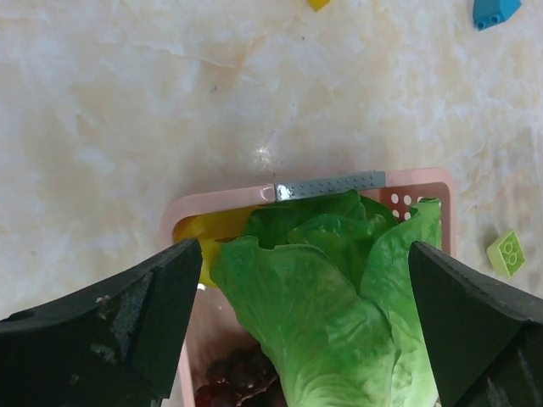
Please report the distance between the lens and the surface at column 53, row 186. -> I'd estimate 25.0 centimeters.
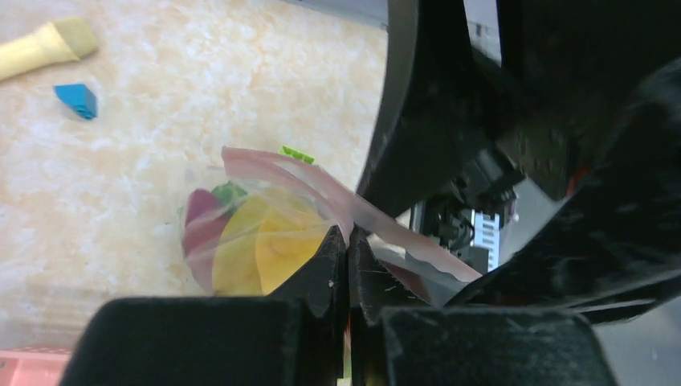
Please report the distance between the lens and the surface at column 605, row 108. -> I'd estimate 7.4 centimeters.
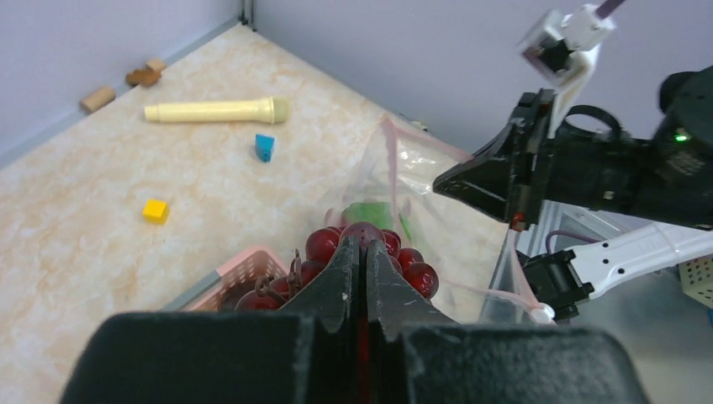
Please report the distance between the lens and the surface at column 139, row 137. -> I'd estimate 58.4 centimeters.
